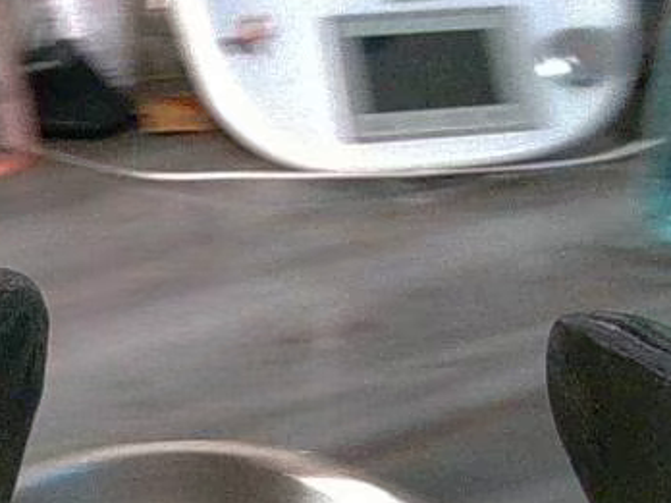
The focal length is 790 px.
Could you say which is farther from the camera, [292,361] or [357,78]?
[357,78]

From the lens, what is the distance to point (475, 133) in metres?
0.474

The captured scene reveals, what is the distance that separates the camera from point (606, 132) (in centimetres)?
53.8

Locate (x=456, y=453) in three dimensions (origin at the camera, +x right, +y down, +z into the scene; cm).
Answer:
(4.0, 6.8, 26.3)

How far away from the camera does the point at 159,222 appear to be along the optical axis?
0.434 metres

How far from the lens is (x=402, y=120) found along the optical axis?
18.41 inches

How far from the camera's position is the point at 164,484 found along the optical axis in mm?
211

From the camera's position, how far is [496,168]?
0.498 m

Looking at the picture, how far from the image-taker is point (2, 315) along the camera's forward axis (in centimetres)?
8.2

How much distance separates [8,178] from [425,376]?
32.5 cm

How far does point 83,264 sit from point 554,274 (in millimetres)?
231

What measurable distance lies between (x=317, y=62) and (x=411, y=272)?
0.158m

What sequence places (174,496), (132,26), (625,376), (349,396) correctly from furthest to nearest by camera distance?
(132,26), (349,396), (174,496), (625,376)

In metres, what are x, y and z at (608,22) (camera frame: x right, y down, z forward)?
(0.171, -0.144, 0.514)

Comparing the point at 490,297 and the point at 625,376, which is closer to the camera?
the point at 625,376

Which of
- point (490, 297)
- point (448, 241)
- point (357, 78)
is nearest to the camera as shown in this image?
point (490, 297)

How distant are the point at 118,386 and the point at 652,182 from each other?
0.288m

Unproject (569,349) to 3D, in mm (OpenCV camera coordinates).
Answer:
(29, 12, 100)

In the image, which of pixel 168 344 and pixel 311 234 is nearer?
pixel 168 344

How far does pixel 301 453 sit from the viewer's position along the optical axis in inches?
10.31

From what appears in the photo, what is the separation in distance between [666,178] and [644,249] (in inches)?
1.48

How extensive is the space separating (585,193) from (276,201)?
0.179 m

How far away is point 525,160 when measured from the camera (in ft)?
1.601
